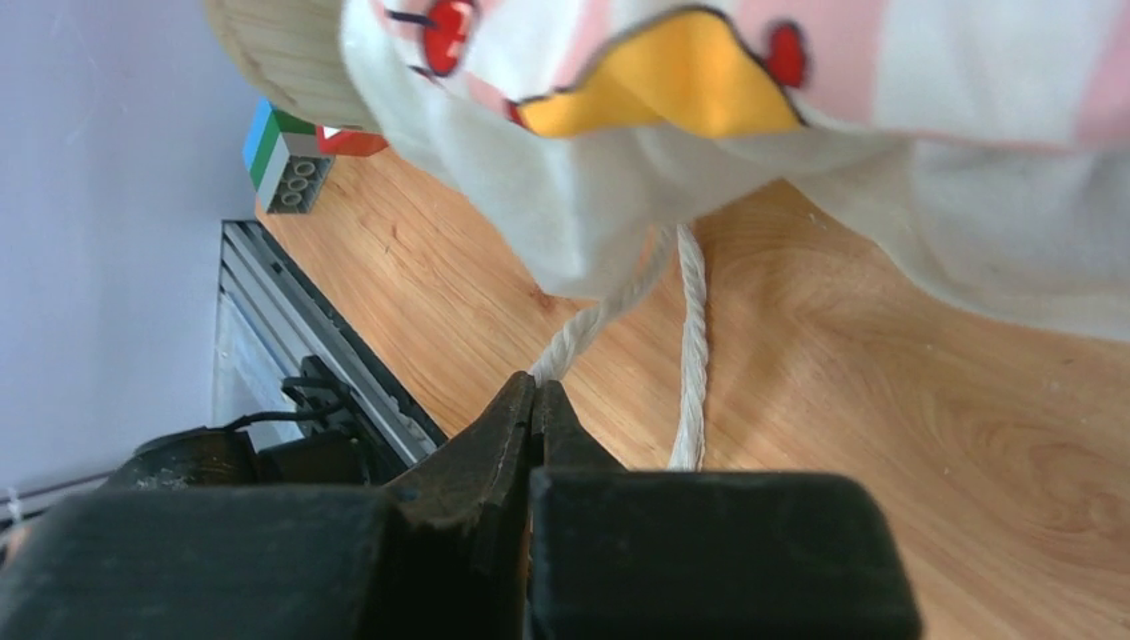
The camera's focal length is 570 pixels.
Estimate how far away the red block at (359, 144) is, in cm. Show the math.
Physical span ≈ 3.7 cm
Edges: (317, 139), (383, 148)
Span in pixels = √((383 - 317)² + (148 - 139)²) = 67 px
Distance from the camera = focal length · physical span / span in pixels = 570 · 3.7 / 67 = 31.5 cm
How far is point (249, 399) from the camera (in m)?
0.568
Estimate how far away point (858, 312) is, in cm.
17.5
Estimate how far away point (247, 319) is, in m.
0.545
